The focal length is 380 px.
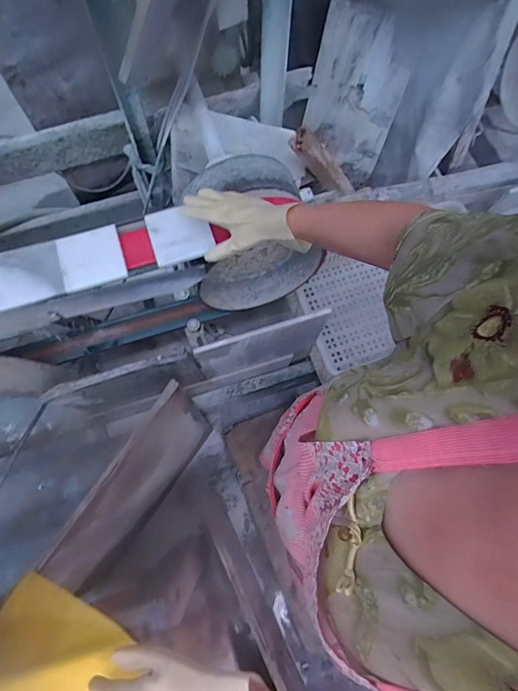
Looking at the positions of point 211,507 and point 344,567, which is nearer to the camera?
point 344,567

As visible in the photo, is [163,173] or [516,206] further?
[516,206]

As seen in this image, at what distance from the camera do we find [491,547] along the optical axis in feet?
0.600

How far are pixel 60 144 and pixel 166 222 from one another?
2.344 ft

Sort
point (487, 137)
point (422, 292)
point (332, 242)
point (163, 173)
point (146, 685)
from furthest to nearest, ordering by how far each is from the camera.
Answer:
point (487, 137)
point (163, 173)
point (332, 242)
point (146, 685)
point (422, 292)

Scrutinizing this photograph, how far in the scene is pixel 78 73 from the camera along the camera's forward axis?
3.938 ft

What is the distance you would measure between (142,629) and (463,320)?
520mm

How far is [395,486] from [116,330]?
79.0 cm

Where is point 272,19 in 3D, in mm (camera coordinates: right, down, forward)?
(26, -691, 862)

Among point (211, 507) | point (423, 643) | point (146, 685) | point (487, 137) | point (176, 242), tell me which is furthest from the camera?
point (487, 137)

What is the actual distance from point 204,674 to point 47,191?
1.797 meters

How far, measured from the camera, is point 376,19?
1.172 metres

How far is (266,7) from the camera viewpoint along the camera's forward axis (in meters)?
0.851

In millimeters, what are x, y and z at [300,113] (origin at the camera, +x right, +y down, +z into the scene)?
(148, -843, 1467)

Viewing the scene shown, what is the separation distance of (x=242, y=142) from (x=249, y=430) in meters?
0.855

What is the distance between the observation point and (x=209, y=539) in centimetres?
119.1

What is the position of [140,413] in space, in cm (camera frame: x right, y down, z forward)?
(-36.4, 21.1, 114.2)

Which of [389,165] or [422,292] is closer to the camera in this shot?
[422,292]

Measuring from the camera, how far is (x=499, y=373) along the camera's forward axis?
208mm

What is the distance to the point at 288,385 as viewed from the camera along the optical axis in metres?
1.230

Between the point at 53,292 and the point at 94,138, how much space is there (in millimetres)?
734

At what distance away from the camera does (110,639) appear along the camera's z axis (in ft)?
1.474

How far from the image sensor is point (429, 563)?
208 millimetres
